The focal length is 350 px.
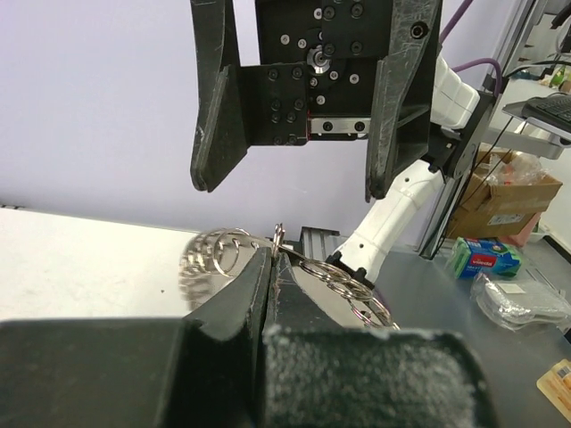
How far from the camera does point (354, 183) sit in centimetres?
80.0

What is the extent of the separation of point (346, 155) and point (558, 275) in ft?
7.013

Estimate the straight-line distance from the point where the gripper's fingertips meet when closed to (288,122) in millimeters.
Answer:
95

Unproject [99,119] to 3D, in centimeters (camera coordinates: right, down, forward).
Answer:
(-39.2, -21.0, 74.0)

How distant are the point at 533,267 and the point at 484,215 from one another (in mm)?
175

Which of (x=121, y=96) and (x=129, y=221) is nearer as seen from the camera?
(x=121, y=96)

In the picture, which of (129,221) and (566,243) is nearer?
(129,221)

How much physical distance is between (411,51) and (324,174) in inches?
25.17

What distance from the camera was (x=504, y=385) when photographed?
565mm

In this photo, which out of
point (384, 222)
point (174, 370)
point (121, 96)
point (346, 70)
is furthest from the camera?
point (121, 96)

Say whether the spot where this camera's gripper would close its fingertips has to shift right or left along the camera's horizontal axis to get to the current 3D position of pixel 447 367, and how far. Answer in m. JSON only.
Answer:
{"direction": "right", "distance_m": 0.020}

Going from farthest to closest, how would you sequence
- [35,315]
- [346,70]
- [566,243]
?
[566,243]
[35,315]
[346,70]

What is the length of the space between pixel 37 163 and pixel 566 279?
2.689 meters

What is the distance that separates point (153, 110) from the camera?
28.55 inches

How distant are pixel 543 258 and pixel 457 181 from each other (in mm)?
2092

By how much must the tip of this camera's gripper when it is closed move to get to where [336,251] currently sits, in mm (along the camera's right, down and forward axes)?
(85, 34, 379)

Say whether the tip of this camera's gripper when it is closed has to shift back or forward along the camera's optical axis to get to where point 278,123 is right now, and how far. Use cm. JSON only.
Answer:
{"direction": "forward", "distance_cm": 6.0}

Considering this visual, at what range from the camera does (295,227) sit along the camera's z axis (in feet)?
2.865

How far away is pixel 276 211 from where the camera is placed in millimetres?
850

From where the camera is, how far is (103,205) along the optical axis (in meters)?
0.857

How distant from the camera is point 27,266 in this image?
2.149 feet

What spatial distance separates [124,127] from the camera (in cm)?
74.7

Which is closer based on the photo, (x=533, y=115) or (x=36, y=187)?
(x=533, y=115)

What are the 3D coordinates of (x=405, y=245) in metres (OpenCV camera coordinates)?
(0.300, 0.068, 0.862)

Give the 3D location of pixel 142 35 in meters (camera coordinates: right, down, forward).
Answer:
(-0.264, -0.341, 0.648)

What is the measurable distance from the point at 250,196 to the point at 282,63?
2.097ft

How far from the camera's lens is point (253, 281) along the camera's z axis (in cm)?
10.6
